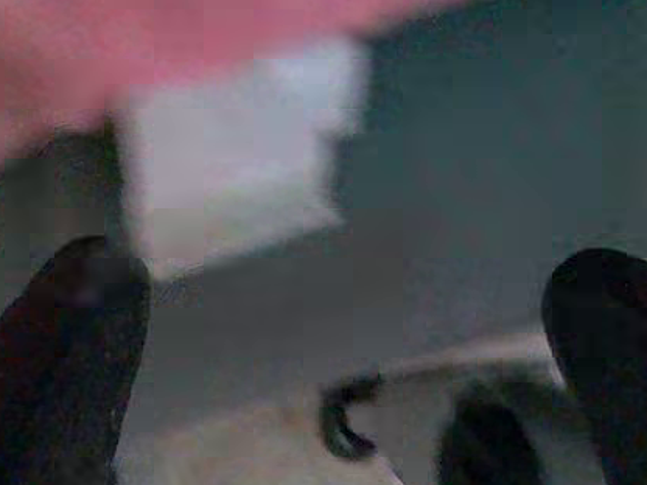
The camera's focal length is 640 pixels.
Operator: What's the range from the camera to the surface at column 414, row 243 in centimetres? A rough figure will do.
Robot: It's about 16 cm away.
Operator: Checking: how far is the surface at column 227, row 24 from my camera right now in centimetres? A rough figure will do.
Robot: Roughly 10 cm.
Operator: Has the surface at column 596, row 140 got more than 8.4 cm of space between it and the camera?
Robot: yes
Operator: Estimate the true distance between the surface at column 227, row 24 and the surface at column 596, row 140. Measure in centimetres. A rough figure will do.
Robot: approx 10 cm
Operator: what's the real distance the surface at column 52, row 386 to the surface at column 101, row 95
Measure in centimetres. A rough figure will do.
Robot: 6 cm or so.
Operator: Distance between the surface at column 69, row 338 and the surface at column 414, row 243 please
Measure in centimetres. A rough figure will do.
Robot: approx 10 cm
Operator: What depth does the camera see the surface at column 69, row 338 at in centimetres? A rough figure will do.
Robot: Its depth is about 7 cm.
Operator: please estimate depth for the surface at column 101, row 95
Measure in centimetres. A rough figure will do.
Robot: 11 cm or so.
